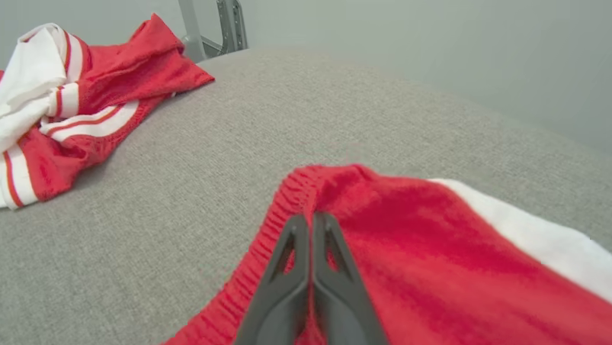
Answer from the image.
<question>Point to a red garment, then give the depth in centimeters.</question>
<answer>[465, 320], 13.8 centimeters</answer>
